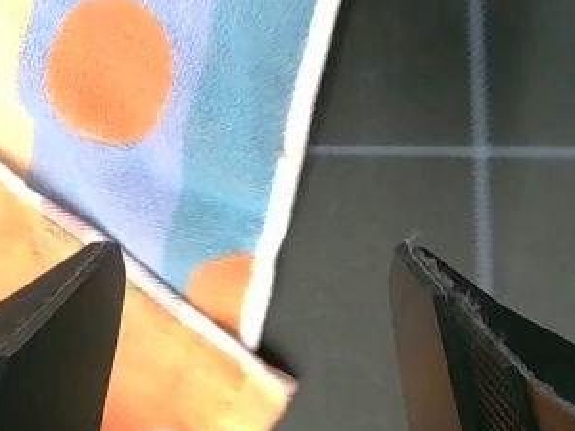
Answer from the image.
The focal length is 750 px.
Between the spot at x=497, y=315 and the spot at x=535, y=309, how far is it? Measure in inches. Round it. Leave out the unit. 4
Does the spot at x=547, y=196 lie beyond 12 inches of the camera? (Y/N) N
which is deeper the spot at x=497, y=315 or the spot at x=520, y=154 spot at x=520, y=154
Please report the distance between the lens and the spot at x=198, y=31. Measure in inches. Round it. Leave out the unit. 8
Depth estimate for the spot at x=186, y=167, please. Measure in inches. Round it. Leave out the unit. 9
